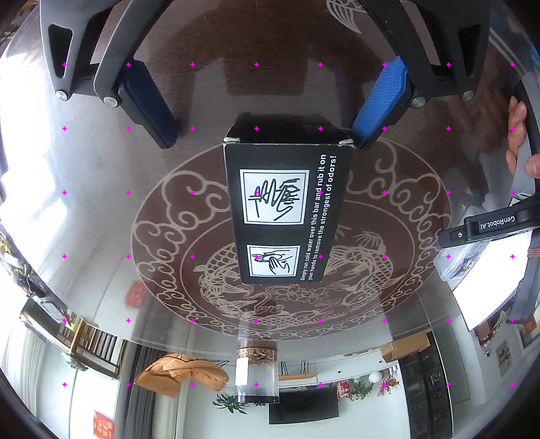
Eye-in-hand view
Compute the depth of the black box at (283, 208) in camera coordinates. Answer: Estimated at 4 inches.
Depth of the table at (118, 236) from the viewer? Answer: The depth is 5 inches.
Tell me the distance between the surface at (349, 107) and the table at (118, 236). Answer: approx 7 inches
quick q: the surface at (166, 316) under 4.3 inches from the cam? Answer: No.
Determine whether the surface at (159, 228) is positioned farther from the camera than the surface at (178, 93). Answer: Yes.
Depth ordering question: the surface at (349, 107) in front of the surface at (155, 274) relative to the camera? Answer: Yes.
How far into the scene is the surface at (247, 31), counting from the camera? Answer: Roughly 3 inches.
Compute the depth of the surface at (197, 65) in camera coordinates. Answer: Estimated at 3 inches.
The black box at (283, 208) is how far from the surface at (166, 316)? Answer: Approximately 9 inches.
